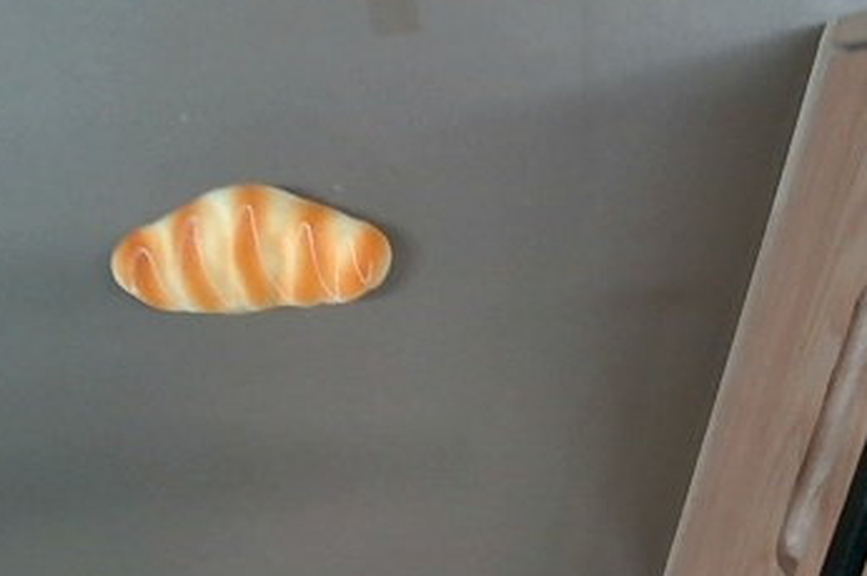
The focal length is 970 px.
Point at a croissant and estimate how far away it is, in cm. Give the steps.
Location: (254, 249)
Edges: (110, 262), (384, 235)
Apparent span = √((384 − 110)² + (262 − 235)²) = 275 px
Physical span ≈ 13.6 cm
Distance = focal length × physical span / apparent span = 970 × 13.6 / 275 = 48.0 cm
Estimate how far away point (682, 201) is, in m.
0.509
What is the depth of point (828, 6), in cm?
48.3
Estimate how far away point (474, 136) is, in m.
0.494
